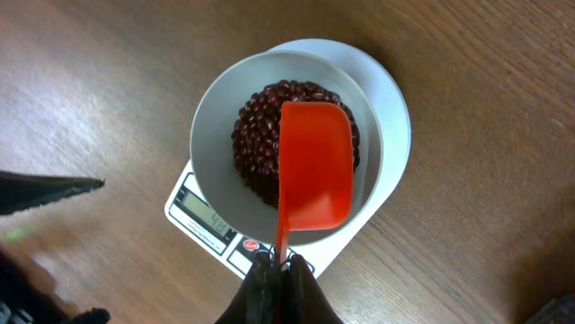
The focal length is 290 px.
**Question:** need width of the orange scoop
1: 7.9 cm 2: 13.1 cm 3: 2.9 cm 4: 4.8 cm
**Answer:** 3

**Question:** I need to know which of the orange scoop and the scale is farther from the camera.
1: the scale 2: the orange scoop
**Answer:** 1

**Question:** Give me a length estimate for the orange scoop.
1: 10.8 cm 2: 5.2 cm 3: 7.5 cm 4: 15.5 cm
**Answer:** 2

